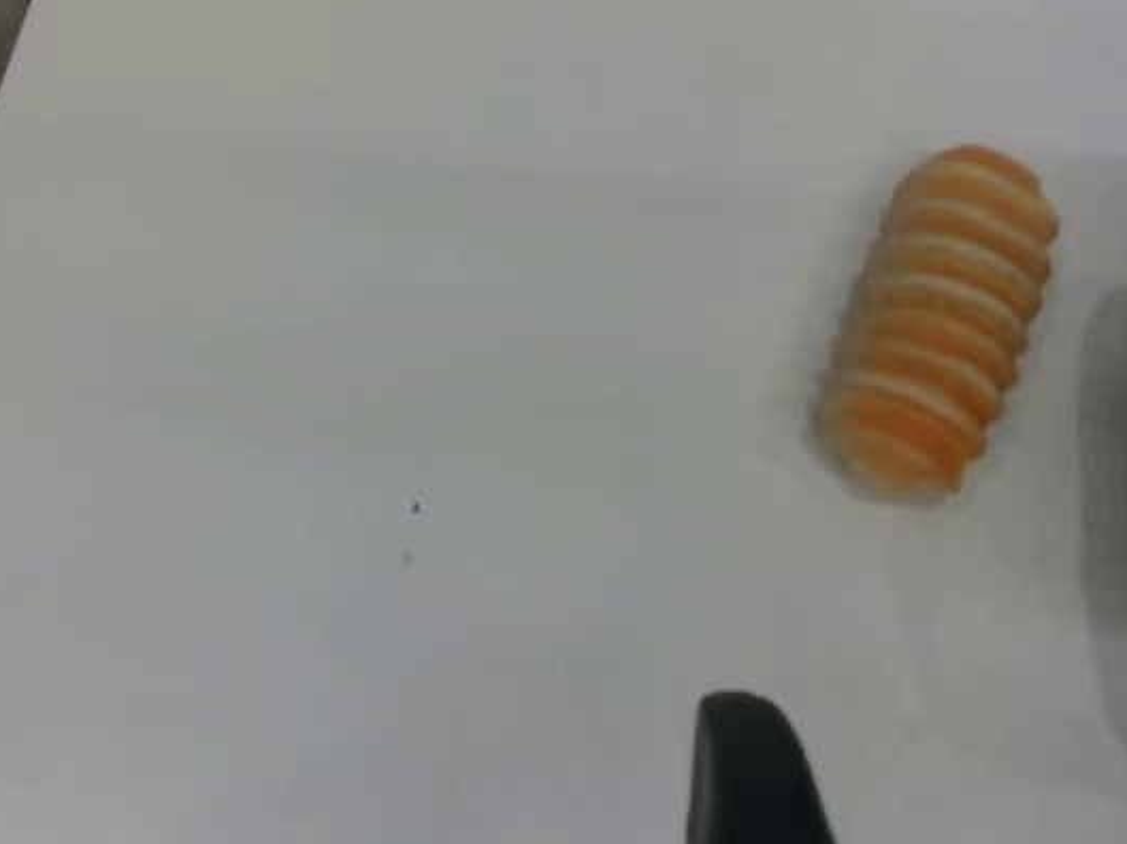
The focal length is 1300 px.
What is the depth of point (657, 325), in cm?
51.8
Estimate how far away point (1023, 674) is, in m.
0.46
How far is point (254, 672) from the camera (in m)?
0.47
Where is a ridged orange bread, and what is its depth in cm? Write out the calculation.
Pixel: (957, 273)
Opposite edges: (857, 292), (1019, 353)
Size in the image = √((1019 − 857)² + (353 − 292)²) = 173 px
Real size ≈ 6.1 cm
Distance from the camera = focal length × real size / size in the image = 1300 × 6.1 / 173 = 45.8 cm
